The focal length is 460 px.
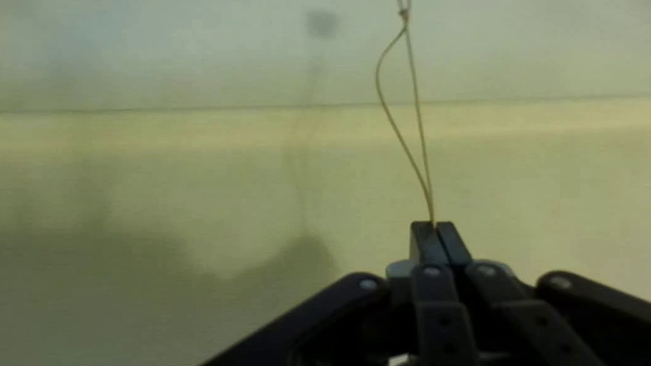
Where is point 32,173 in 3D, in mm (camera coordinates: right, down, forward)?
(-162, -5, 265)

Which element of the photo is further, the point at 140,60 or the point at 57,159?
the point at 140,60

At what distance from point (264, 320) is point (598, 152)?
23.8cm

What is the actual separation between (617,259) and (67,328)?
0.295 meters

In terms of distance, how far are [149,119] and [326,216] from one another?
12.9 cm

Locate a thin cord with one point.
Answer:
(424, 150)

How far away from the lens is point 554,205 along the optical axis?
0.272 metres

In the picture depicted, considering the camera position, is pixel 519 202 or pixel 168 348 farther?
pixel 519 202

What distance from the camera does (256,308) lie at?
233mm

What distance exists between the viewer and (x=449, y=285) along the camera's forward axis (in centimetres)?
11.9

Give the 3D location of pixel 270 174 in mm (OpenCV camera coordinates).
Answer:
(-33, -5, 278)

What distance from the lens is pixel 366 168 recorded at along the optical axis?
11.17 inches

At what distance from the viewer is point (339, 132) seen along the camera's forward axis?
298 millimetres

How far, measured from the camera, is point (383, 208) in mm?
269

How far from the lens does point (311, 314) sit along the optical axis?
0.106m

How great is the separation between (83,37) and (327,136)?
0.196 metres

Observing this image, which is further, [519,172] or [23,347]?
[519,172]

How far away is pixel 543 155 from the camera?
290 millimetres
